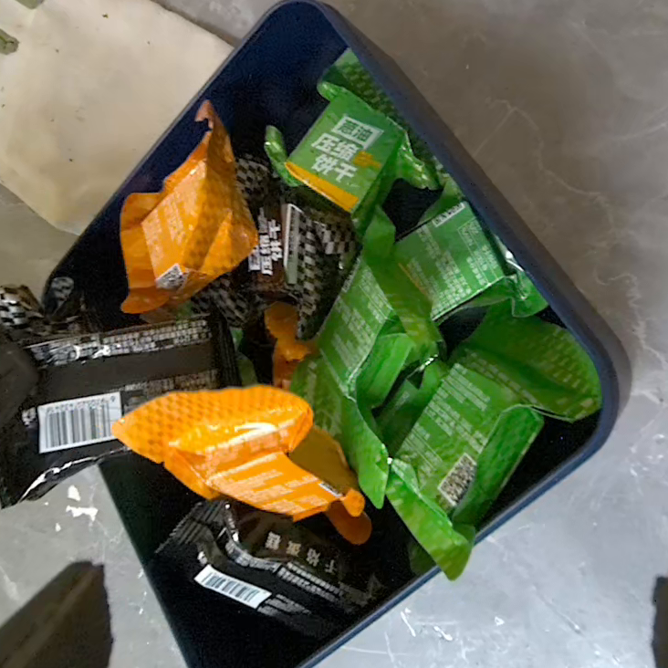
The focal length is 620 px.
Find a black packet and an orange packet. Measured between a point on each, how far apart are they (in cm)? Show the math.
Black packet: pixel (245, 552), depth ≈ 21.9 cm
Orange packet: pixel (190, 233), depth ≈ 24.2 cm
Gap in the image plane ≈ 10.9 cm
Depth gap = 24.2 − 21.9 = 2.3 cm
Straight-line distance = √(gap in the image plane² + depth gap²) = √(10.9² + 2.3²) = 11.1 cm
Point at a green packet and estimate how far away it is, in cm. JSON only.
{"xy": [525, 373], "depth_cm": 20.9}
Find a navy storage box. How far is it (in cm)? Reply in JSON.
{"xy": [245, 655], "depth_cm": 23.2}
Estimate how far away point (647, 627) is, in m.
0.217
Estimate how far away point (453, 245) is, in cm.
23.5
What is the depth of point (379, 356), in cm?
21.8
